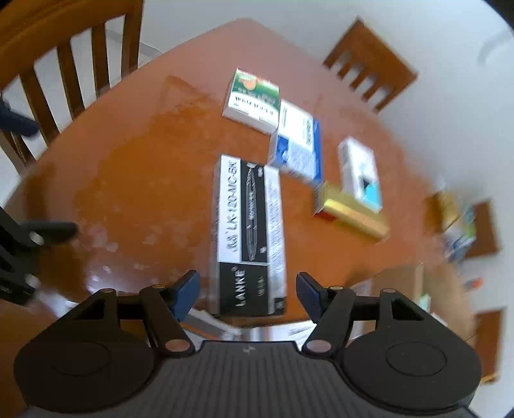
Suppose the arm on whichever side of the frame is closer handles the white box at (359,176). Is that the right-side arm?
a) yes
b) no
a)
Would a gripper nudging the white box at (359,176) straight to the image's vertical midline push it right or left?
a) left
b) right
a)
